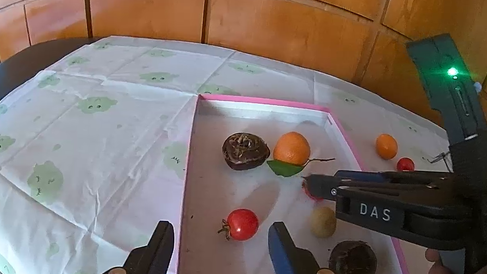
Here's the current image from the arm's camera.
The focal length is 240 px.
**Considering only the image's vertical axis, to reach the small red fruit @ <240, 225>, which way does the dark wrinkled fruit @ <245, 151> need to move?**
Down.

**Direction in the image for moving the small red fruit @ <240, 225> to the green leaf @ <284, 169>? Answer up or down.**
Up.

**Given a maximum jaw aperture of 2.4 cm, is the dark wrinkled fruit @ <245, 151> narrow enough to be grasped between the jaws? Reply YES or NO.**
NO.

